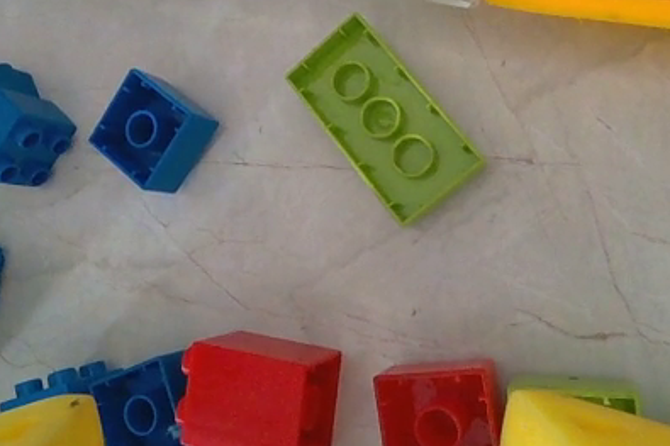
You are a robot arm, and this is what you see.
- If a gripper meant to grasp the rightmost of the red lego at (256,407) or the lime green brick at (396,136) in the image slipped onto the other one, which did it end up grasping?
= the red lego
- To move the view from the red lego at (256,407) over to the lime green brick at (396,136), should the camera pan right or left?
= right
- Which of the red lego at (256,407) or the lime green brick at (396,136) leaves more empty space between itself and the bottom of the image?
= the lime green brick
